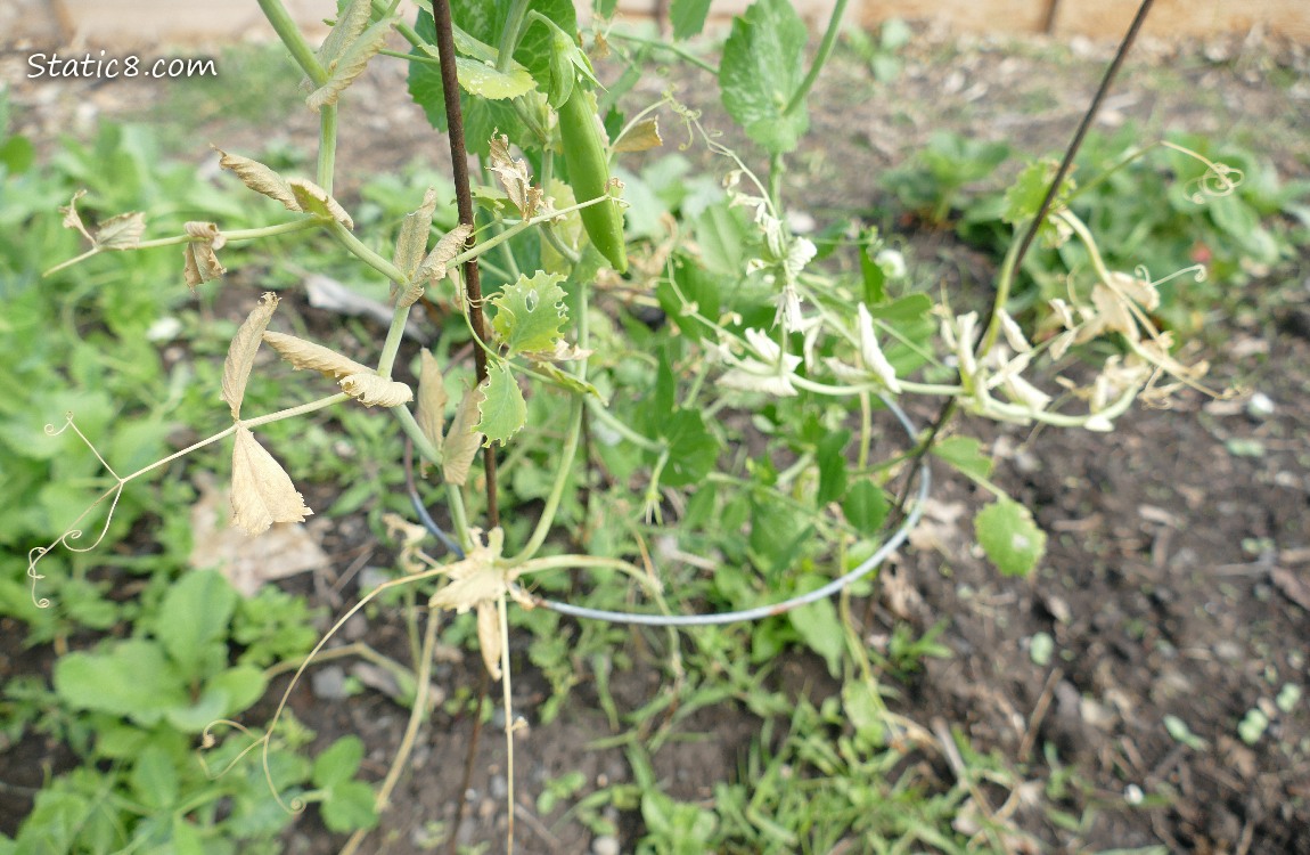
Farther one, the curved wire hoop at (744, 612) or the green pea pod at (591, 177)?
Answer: The curved wire hoop.
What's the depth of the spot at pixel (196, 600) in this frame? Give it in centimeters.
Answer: 73.2cm.
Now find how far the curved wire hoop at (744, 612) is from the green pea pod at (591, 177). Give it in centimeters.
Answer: 27.0cm.
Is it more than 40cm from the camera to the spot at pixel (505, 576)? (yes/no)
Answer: Yes.
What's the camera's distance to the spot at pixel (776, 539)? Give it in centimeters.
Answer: 62.6cm.
